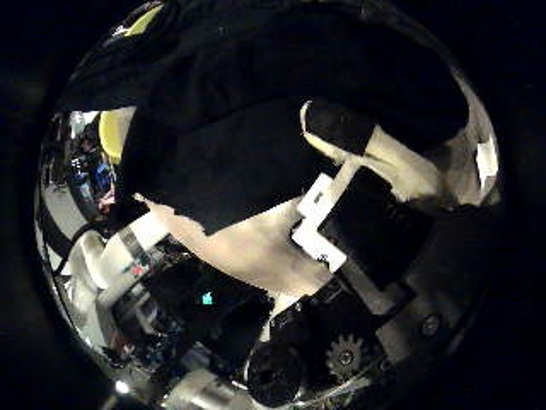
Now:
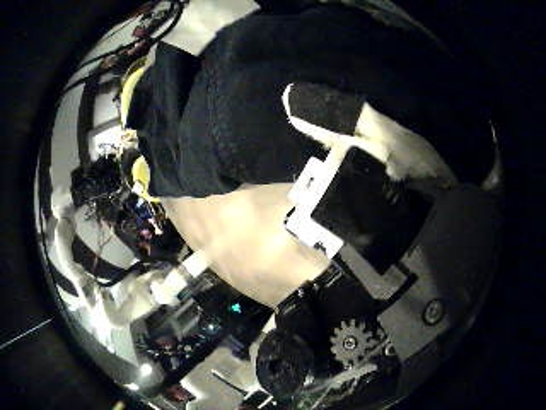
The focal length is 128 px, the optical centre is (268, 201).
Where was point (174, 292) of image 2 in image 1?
[115, 270]
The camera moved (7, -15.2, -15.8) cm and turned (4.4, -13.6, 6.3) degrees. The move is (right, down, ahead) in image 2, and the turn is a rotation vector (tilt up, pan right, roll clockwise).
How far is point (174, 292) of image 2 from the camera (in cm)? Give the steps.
Match in image 1: (115, 270)
Lens distortion: too large to triangulate
Estimated depth ≈ 38.7 cm
